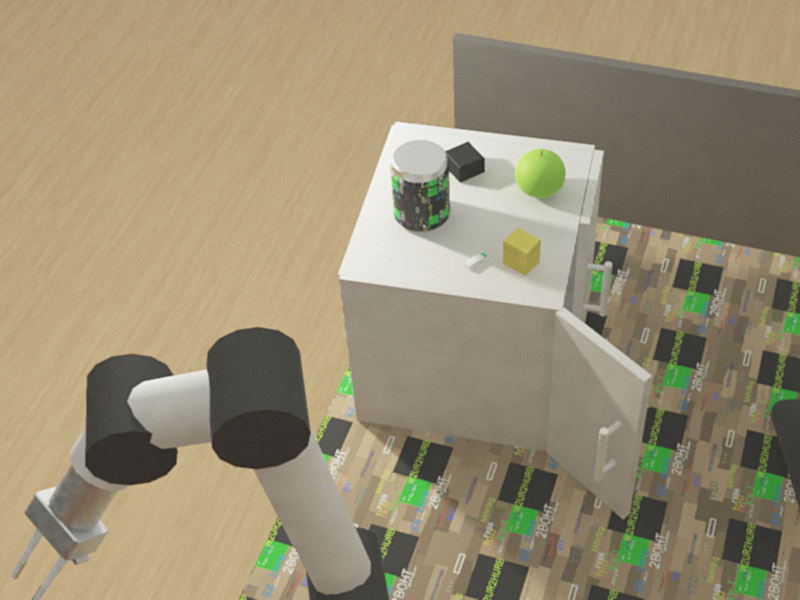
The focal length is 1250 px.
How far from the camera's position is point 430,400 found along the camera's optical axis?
1.84 m

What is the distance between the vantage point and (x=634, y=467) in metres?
1.69

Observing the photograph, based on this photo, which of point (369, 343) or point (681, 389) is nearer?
point (369, 343)

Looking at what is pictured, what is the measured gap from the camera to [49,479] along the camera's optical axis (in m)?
2.86

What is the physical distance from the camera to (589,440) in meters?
1.73

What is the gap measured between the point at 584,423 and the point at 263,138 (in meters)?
2.11

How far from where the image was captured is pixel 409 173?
1.65 metres

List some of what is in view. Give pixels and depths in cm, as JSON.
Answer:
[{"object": "block", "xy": [465, 161], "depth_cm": 177.8}]

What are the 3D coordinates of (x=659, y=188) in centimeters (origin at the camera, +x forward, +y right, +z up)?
(230.1, 47.7, 20.5)

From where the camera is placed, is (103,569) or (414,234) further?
(103,569)

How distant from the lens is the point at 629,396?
62.46 inches

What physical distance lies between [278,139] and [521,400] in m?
2.00

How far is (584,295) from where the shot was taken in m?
1.88

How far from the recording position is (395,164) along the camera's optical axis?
1666 millimetres

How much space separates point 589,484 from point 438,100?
2087 mm

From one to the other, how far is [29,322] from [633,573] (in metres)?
1.96

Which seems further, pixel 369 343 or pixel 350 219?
pixel 350 219

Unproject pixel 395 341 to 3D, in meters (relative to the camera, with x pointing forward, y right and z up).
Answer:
(1.752, -0.006, -0.058)
